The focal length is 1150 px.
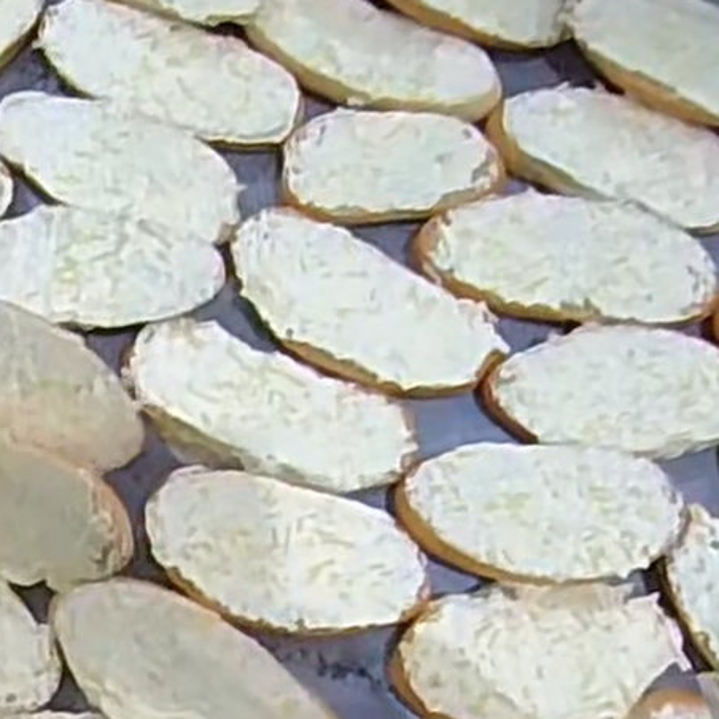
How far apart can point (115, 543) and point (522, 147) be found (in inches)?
7.80

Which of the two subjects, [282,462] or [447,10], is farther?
[447,10]

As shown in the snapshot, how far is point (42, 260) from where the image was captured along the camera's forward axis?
0.385 metres

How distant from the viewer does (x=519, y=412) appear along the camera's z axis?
0.390 m

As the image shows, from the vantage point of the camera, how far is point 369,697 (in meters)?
0.371

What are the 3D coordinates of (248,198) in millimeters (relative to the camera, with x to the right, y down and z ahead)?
(-40, -59, 419)

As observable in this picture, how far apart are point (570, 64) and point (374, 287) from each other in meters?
0.123

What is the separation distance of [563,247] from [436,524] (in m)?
0.108

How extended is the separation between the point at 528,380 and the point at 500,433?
2.0cm

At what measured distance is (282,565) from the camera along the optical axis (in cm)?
36.4

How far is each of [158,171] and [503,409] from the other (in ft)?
0.477

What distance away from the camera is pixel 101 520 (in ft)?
1.135

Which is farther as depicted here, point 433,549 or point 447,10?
point 447,10

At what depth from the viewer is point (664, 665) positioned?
0.369 meters

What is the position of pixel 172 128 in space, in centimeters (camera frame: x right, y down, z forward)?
(-6.6, -8.2, 40.5)

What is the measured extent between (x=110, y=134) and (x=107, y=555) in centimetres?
15.0

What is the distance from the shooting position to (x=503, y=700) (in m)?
0.358

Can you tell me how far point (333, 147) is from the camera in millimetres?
411

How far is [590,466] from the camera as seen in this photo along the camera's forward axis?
37.8 cm

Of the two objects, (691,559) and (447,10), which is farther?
(447,10)

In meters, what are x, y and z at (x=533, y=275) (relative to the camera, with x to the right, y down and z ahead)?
(0.060, -0.029, 0.399)
